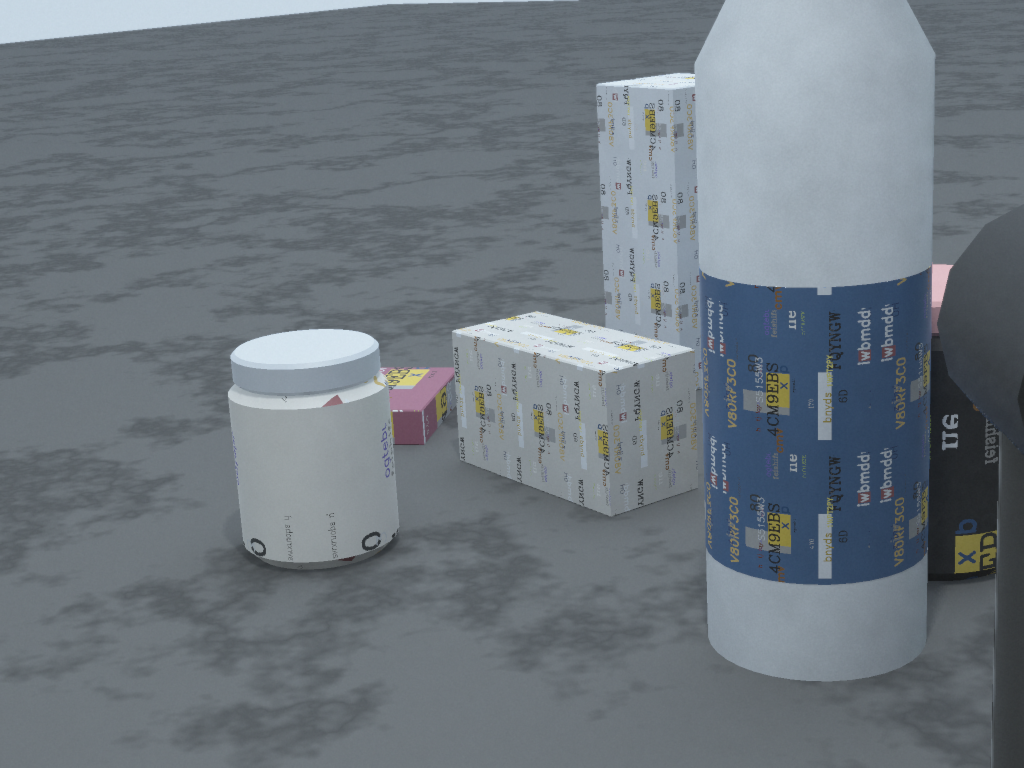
Q: The jar at (x=313, y=448) and pixel (x=810, y=521): which is further from the camera?
A: the jar at (x=313, y=448)
Q: Pixel (x=401, y=415) and the box at (x=577, y=410): which is further from the camera?
A: pixel (x=401, y=415)
Q: Pixel (x=963, y=521) and pixel (x=122, y=501): which is further from the camera?
A: pixel (x=122, y=501)
Q: Pixel (x=674, y=469) and pixel (x=823, y=53): which is further from the camera?
A: pixel (x=674, y=469)
Q: Depth of pixel (x=525, y=397) from the viewer, in inches?
A: 33.6 in
